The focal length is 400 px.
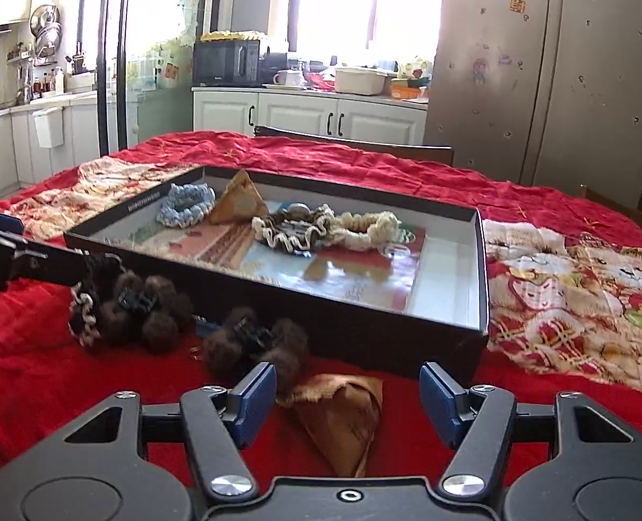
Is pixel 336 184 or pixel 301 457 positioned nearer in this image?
pixel 301 457

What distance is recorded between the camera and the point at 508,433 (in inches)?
2.71

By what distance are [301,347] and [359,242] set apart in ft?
0.487

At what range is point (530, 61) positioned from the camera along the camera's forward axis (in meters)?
1.136

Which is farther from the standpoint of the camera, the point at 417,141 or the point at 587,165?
the point at 417,141

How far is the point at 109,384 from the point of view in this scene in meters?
0.192

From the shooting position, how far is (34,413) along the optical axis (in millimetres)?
162

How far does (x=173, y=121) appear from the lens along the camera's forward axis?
219.8cm

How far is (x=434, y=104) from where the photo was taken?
4.401 ft

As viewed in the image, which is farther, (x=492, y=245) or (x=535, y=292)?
(x=492, y=245)

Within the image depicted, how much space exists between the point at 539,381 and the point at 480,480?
19.6 cm

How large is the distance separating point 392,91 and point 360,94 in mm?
163

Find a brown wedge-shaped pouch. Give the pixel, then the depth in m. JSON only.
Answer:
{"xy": [345, 425], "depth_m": 0.157}

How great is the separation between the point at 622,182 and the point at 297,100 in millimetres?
1537

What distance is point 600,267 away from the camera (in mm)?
359

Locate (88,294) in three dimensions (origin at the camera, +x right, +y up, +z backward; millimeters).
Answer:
(-139, -19, -207)

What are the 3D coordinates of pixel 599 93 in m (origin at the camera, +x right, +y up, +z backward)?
(0.985, 0.619, -1.072)

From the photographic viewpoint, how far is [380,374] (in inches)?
8.62

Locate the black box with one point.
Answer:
[479, 279]
